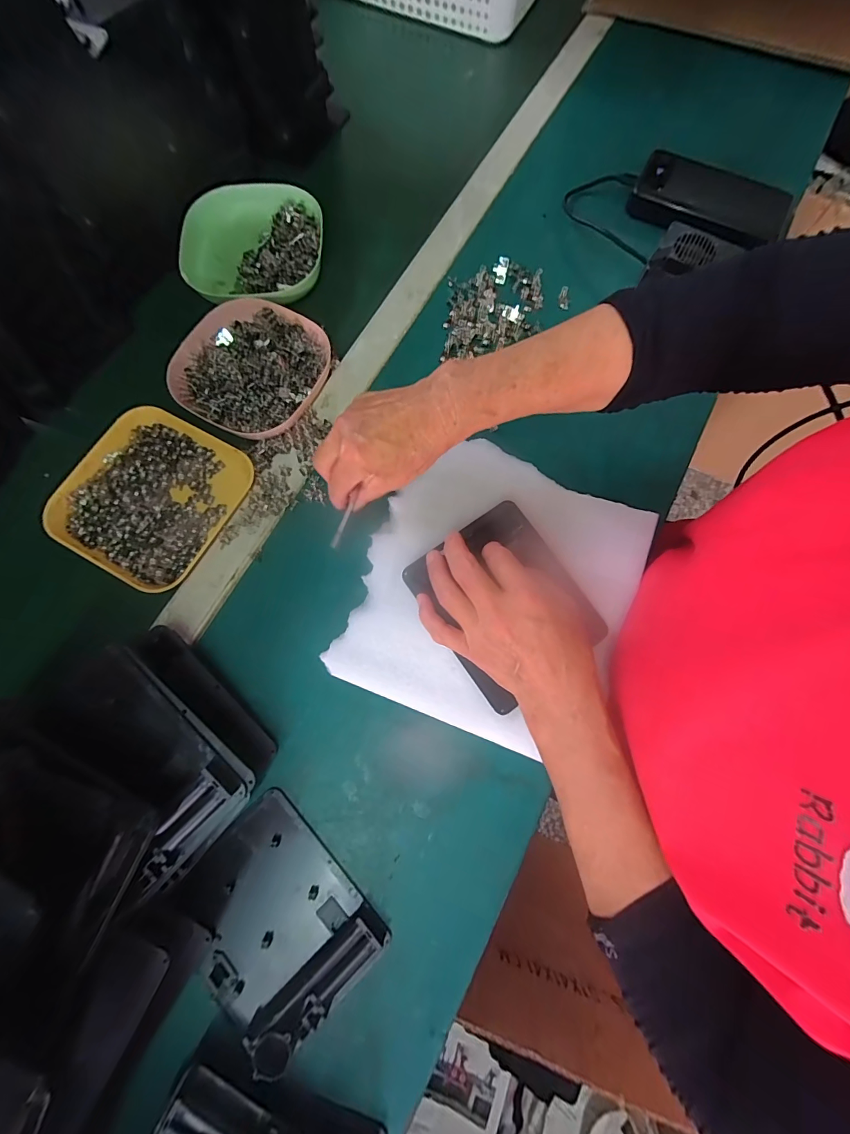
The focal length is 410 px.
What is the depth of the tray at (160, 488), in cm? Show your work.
Opposite edges: (196, 426), (98, 567)
Physical size ~ 15.4 cm
Apparent size = sqrt((196 - 98)**2 + (567 - 426)**2) = 172 px
Distance = focal length * physical size / apparent size = 410 * 15.4 / 172 = 36.7 cm
